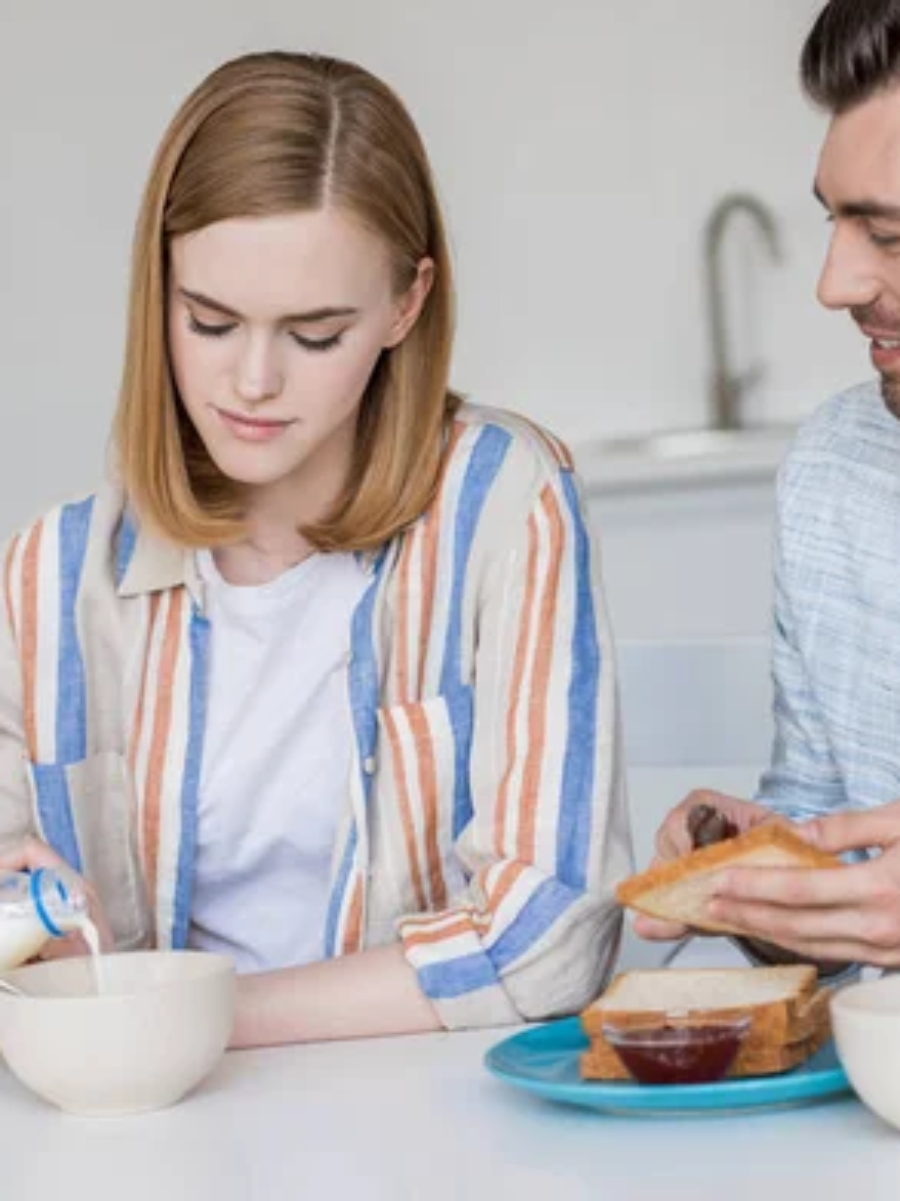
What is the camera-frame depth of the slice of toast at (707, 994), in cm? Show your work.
Edge pixels: (584, 1009), (825, 1008)
Actual size across the line of sight: about 15.4 cm
Size in pixels = sqrt((825 - 584)^2 + (1009 - 1008)^2) = 241 px
Focal length: about 2370 px
Depth = focal length * actual size / size in pixels = 2370 * 15.4 / 241 = 151.4 cm
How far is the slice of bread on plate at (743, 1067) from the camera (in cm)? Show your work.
Edge pixels: (575, 1061), (838, 1061)
Actual size across the line of sight: about 15.9 cm
Size in pixels = 838 - 575 = 263 px
Depth = focal length * actual size / size in pixels = 2370 * 15.9 / 263 = 143.3 cm
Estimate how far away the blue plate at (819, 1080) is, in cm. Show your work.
Edge pixels: (485, 1060), (849, 1087)
Actual size across the line of sight: about 21.2 cm
Size in pixels = sqrt((849 - 485)^2 + (1087 - 1060)^2) = 365 px
Depth = focal length * actual size / size in pixels = 2370 * 21.2 / 365 = 137.7 cm
